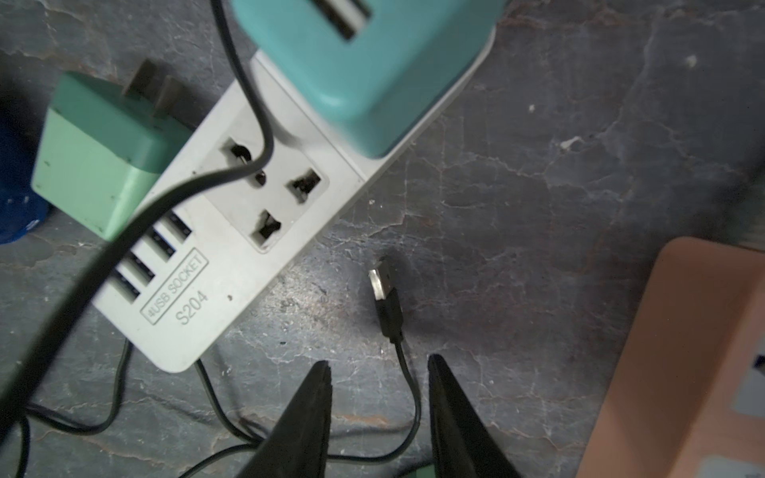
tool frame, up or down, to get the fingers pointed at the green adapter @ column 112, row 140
Move up.
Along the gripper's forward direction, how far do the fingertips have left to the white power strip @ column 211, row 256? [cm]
Approx. 1.8 centimeters.
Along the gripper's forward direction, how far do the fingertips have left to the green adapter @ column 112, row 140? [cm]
Approx. 3.3 centimeters.
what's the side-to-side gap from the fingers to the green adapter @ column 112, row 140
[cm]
From here, 9.3 centimeters to the left.
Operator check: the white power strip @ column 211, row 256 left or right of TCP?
I'd say left.
